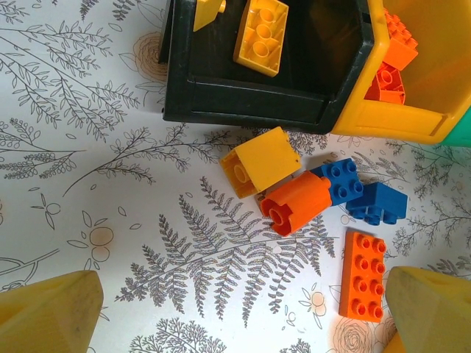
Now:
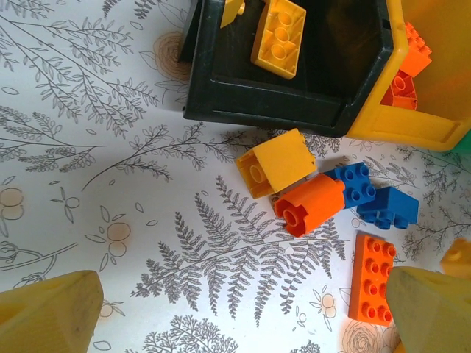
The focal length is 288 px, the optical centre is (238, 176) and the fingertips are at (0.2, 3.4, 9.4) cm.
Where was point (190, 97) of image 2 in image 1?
[168, 99]
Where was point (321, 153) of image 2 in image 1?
[309, 150]
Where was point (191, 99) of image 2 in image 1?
[169, 101]
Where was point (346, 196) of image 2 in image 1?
[332, 193]
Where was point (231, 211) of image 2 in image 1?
[216, 212]
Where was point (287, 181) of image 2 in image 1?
[271, 180]
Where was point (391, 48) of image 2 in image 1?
[372, 42]
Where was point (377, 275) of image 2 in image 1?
[367, 271]
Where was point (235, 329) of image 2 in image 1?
[222, 330]
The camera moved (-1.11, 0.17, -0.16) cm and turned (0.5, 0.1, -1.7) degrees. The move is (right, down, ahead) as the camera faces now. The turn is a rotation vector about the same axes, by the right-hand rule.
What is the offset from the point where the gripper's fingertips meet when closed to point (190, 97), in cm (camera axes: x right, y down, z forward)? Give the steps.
Match in image 1: (168, 99)
Lens distortion: small
With the camera's turn undone = (168, 99) rotated by (-0.5, -0.1, 1.7) degrees = (170, 100)
Disparity in x = 170 − 190 = -20 px
Pixels from centre = 170 − 238 = -68 px
Depth = (focal length × move right − pixels from centre × move ahead) ÷ disparity = (288 × (-1.11) − (-68) × (-0.16)) ÷ (-20) = (-319.68 − 10.88) ÷ (-20) = -330.56 ÷ (-20) = 16.5 cm
Right of the camera = (x − centre x) × depth ÷ focal length = (190 − 238) × 16.5 ÷ 288 = -2.8 cm
Down from the camera = (y − centre y) × depth ÷ focal length = (97 − 176) × 16.5 ÷ 288 = -4.5 cm
Offset = (right, down, depth) − fingertips = (-2.8, -4.5, 16.5) − (0.2, 3.4, 9.4) = (-3.0, -7.9, 7.1) cm
Between the fingers? no
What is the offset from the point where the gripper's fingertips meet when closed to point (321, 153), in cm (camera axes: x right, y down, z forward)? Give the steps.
Match in image 1: (309, 150)
Lens distortion: small, but the shift is too small to rely on once the turn is undone
Depth ≈ 23.8 cm
Right of the camera ≈ 7.0 cm
Down from the camera ≈ -2.0 cm
Offset = (right, down, depth) − fingertips = (7.0, -2.0, 23.8) − (0.2, 3.4, 9.4) = (6.8, -5.4, 14.4) cm
Between the fingers? no
